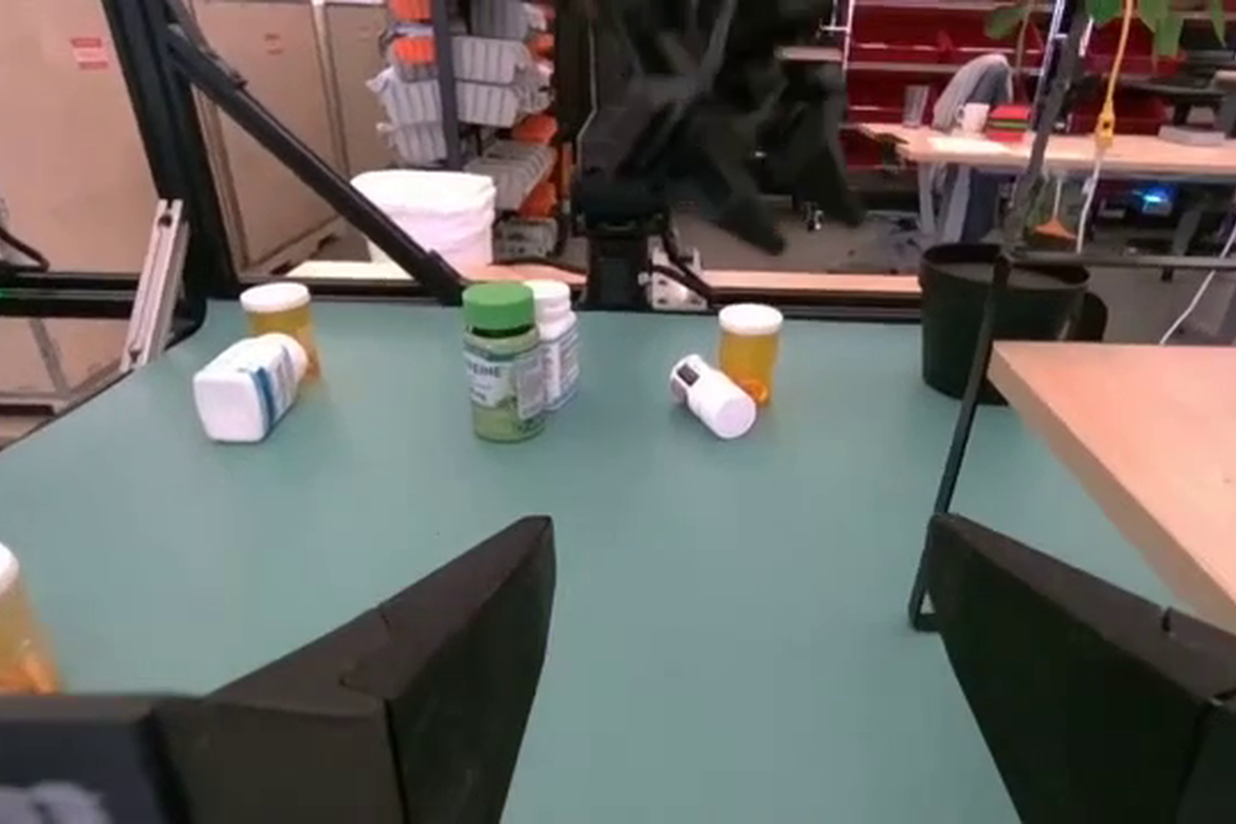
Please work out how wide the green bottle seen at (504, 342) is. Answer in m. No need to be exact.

Something like 0.05 m.

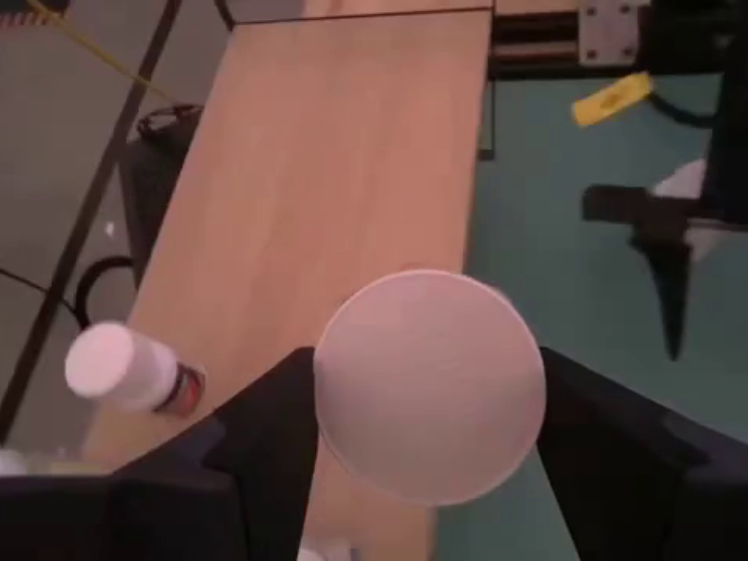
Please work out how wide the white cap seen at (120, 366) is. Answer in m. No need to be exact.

Something like 0.03 m.

